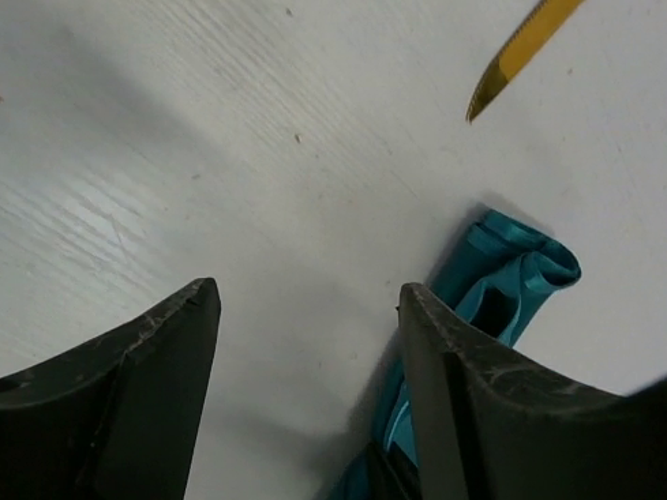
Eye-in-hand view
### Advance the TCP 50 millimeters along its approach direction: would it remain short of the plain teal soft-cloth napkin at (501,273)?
yes

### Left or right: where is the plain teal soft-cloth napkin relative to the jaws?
right

